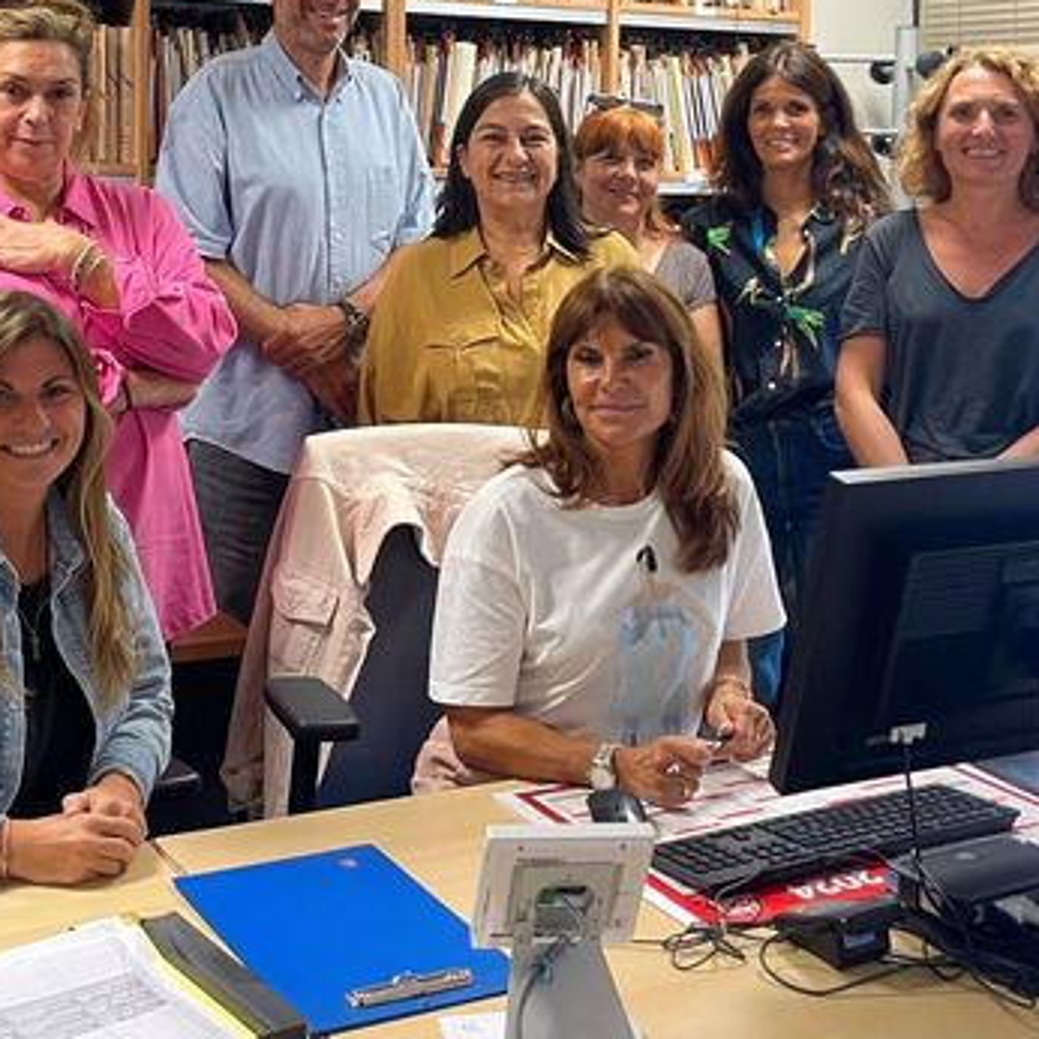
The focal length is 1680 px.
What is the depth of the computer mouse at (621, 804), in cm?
175.5
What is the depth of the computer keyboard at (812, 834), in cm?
181.7
